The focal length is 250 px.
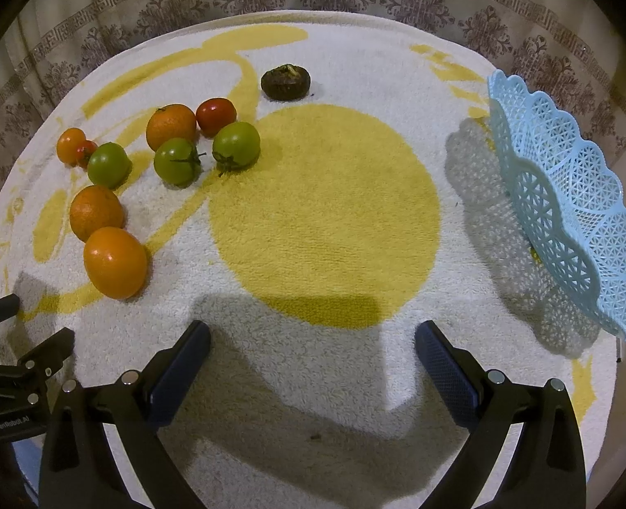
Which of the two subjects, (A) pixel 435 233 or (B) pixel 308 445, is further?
(A) pixel 435 233

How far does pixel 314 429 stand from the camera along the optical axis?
9.1 centimetres

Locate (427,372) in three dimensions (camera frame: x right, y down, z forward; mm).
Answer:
(53, 54, 98)

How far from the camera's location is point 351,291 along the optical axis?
0.114 m

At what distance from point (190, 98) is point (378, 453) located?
287mm

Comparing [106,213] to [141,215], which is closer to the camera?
[106,213]

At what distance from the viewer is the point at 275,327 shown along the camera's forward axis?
0.355 feet

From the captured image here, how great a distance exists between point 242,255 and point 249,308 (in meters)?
0.027

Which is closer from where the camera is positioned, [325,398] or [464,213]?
[325,398]

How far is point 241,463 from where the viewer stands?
8.2cm

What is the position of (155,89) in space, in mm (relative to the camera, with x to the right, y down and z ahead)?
(-170, -178, 189)

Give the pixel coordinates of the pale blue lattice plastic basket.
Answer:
(568,214)

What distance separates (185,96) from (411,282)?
0.241 metres

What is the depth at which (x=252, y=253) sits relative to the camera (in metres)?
0.122

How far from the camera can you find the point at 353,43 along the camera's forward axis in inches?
8.63

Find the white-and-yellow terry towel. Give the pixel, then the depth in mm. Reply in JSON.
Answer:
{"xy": [326, 214], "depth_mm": 130}

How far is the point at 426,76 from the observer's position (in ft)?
0.616

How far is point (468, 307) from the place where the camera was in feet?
0.353

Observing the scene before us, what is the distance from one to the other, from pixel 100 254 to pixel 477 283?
0.628 feet
